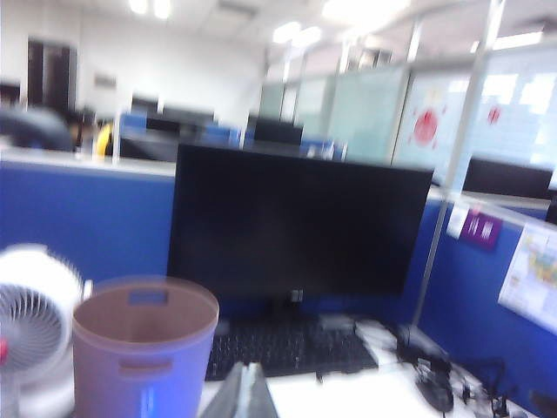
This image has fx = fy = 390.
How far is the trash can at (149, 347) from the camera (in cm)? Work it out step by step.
True size ≈ 17.4 cm
Opposite edges: (73, 347), (211, 347)
Size in the image = 211 - 73 = 138 px
Distance = focal length * true size / size in the image = 390 * 17.4 / 138 = 49.2 cm
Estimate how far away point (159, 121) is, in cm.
214.6
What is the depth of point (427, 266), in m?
1.264
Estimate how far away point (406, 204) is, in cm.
98.8
